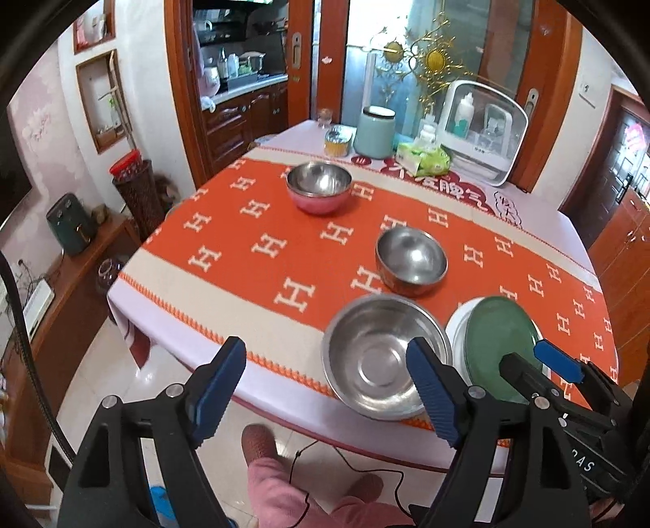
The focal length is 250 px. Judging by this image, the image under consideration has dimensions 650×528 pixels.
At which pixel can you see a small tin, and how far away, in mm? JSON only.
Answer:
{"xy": [337, 140], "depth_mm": 601}

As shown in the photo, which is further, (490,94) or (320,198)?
(490,94)

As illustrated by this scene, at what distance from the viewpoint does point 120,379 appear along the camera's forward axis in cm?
87.4

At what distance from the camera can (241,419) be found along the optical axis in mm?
882

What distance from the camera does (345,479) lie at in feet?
2.480

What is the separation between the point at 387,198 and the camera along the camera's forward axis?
517mm

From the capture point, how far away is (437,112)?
633 millimetres

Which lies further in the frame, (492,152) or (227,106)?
(227,106)

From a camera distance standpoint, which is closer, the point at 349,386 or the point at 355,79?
the point at 349,386

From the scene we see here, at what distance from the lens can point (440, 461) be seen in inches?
8.69

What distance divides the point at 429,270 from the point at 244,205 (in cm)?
37.0

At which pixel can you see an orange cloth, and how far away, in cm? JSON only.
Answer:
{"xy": [252, 252], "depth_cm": 40.2}

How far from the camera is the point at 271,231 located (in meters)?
0.435

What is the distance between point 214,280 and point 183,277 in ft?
0.195

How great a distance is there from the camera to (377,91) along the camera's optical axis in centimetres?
69.7

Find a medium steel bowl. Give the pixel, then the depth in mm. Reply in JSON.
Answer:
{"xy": [410, 260], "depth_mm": 368}

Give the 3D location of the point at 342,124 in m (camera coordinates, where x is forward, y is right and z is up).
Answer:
(0.833, 0.074, 0.578)

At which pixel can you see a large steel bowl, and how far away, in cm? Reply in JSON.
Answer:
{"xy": [382, 358], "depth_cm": 30.4}

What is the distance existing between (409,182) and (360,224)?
23.3 cm

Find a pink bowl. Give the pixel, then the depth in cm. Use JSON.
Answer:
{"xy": [319, 187], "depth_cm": 46.7}

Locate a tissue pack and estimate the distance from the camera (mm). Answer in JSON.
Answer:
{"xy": [425, 159], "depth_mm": 558}

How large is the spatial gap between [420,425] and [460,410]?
9.44 inches

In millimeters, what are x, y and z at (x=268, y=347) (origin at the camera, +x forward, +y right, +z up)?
(307, -70, -93)
